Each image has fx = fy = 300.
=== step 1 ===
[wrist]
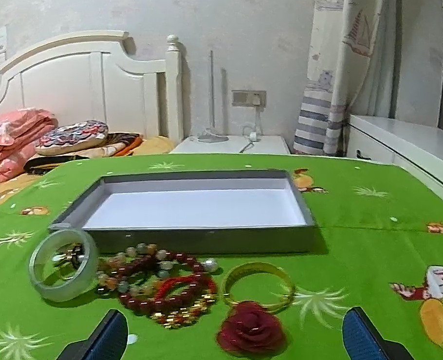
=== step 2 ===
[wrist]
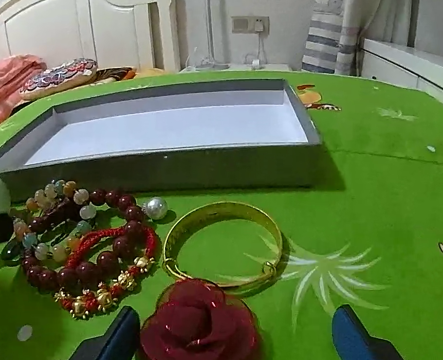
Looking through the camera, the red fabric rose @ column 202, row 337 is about 0.09 metres away.
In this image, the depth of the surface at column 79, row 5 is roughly 1.26 metres.
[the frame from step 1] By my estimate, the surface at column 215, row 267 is 0.27 metres from the camera.
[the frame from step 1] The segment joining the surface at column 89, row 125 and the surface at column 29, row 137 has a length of 0.41 metres.
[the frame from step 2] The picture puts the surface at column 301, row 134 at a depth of 0.24 metres.
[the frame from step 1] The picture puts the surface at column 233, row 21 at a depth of 1.42 metres.
